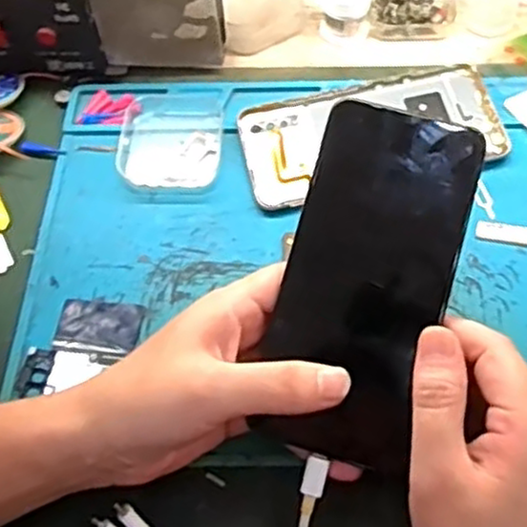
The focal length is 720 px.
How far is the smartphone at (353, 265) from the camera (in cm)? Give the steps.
Edges: (405, 113), (320, 457)
True size across the view ~ 16.4 cm
Size in the image = sqrt((405 - 320)**2 + (457 - 113)**2) = 354 px
Depth = focal length * true size / size in the image = 720 * 16.4 / 354 = 33.4 cm
